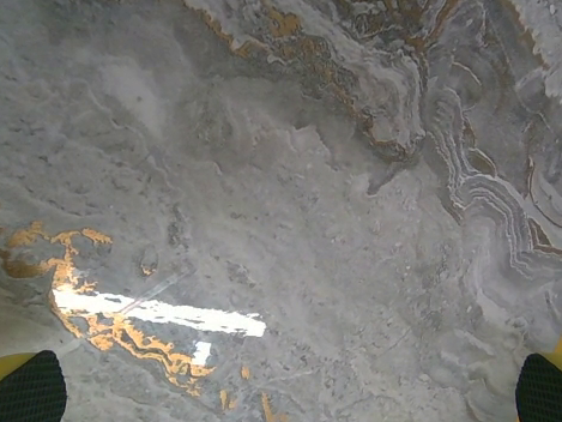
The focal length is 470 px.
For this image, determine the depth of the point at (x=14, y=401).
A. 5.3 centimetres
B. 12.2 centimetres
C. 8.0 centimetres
C.
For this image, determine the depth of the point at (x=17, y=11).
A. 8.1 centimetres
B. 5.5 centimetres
A.
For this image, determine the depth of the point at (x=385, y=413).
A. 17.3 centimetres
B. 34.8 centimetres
A.
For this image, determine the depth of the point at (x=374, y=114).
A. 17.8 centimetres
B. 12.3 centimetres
B.
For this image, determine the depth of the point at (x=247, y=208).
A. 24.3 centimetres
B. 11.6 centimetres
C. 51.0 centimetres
B.
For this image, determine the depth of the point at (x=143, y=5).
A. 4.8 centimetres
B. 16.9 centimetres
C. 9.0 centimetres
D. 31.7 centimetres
C.
